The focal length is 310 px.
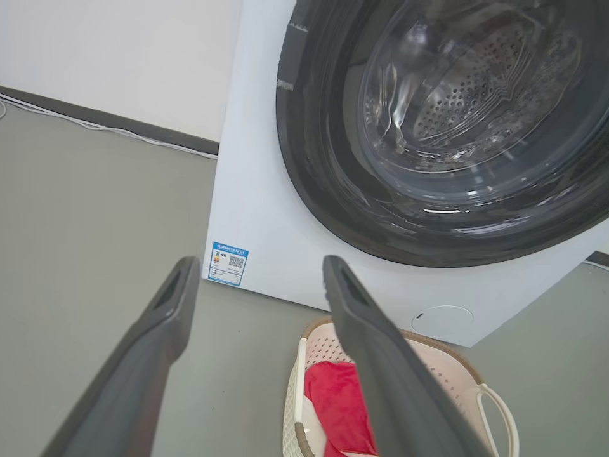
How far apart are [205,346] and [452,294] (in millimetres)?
469

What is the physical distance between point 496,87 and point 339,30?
0.725 ft

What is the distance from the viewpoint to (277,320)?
2.086 feet

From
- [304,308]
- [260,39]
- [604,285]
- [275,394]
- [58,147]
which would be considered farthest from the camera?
[604,285]

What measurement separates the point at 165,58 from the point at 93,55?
255 millimetres

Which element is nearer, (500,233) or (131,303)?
(500,233)

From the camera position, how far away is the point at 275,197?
494 mm

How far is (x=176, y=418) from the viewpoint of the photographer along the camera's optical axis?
444mm

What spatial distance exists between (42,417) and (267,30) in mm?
601

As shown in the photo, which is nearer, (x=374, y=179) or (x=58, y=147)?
(x=374, y=179)

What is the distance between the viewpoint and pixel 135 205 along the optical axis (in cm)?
77.9

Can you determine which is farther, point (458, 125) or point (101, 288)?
point (101, 288)

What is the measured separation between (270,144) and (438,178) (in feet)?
0.818

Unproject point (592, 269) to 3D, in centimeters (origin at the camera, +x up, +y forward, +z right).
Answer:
(-15.1, 121.9, 105.3)

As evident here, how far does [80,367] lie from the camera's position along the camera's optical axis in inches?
17.80

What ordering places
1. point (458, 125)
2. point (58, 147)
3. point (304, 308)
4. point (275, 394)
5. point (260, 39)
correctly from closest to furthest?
1. point (260, 39)
2. point (458, 125)
3. point (275, 394)
4. point (304, 308)
5. point (58, 147)

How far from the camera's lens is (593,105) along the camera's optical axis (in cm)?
40.7

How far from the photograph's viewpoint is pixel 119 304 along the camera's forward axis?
1.822 ft

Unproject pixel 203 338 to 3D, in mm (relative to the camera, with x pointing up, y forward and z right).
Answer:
(-207, 557, -188)

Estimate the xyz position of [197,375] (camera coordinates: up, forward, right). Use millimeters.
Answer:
(-252, 504, -182)

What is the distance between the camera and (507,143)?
458 mm

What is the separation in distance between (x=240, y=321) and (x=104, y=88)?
98.6 centimetres

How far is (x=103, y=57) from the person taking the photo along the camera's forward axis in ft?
3.173
